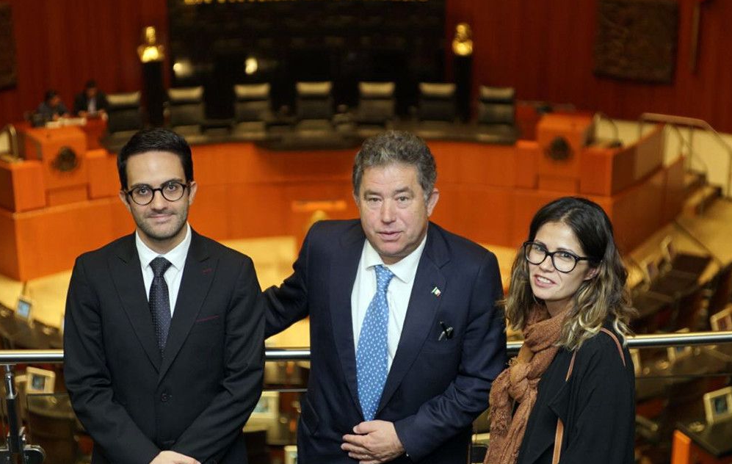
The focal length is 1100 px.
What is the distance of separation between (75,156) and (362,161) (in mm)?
9223

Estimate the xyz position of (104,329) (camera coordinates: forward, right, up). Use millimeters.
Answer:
(3099, -735, -273)

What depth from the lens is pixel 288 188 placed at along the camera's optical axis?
1308cm

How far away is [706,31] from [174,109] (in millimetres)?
6836

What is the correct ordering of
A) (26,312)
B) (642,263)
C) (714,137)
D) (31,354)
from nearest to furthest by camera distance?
(31,354) < (26,312) < (642,263) < (714,137)

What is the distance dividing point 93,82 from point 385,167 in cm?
1160

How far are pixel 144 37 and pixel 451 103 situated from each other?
4406mm

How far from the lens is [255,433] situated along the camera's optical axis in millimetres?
3864

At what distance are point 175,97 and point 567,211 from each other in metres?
10.6

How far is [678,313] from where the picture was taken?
30.8 ft

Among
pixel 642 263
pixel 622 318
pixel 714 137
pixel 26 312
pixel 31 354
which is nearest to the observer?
pixel 622 318

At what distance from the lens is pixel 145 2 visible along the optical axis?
15.6 metres

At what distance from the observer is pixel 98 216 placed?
12.1 m

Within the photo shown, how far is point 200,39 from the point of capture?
50.2 ft

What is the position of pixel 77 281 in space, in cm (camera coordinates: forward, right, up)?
(311, -81, -14)

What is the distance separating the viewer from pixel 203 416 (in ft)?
10.1

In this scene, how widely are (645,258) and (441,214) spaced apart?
2392 millimetres

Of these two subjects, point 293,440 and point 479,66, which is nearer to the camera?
point 293,440

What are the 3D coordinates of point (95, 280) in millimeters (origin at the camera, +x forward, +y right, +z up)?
(3102, -763, -135)

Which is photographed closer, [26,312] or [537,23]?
[26,312]

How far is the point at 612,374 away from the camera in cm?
272

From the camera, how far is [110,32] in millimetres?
15508

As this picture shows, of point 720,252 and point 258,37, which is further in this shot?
point 258,37
